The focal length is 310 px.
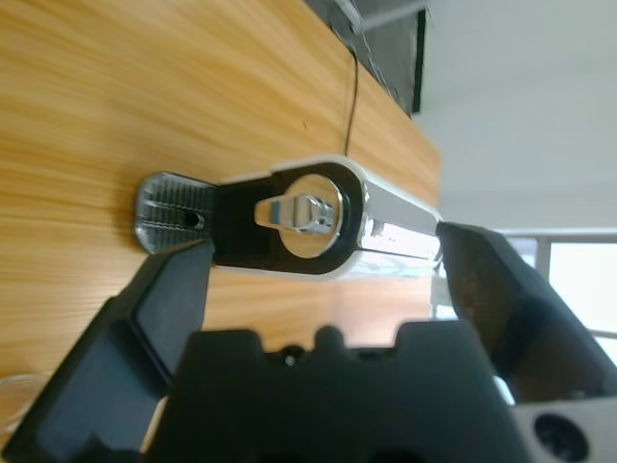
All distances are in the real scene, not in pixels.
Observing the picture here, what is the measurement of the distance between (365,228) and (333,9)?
208.3cm

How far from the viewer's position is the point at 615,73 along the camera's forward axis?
188.5 centimetres

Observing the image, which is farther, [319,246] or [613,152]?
[613,152]

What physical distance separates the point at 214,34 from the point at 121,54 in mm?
118

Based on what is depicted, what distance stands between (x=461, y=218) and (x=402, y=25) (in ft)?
5.147

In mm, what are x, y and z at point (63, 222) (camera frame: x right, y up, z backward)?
(-201, 7, -258)

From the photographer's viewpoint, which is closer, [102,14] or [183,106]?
[102,14]

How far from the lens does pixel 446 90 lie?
2507mm

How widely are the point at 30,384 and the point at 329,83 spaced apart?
0.552 metres

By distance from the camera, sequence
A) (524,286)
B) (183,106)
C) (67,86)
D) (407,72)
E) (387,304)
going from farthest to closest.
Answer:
(407,72)
(387,304)
(183,106)
(67,86)
(524,286)

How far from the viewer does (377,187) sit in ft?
0.772

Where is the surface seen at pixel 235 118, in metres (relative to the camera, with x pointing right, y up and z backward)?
(-0.090, 0.139, -0.398)

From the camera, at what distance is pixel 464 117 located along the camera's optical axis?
2.410m

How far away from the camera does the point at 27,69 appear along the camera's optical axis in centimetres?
24.3

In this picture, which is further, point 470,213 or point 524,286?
point 470,213

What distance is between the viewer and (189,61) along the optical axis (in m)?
0.350

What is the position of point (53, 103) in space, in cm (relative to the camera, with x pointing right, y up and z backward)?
(-20.4, 10.2, -25.6)

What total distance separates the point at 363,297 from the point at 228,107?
45.6 cm

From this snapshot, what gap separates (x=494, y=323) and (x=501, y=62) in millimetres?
2878

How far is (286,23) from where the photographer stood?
1.543 feet

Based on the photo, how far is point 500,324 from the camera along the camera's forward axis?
2.99 inches

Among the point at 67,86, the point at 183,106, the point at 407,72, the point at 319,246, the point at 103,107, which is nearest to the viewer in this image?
the point at 319,246

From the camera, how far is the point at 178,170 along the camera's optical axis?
33.7 centimetres
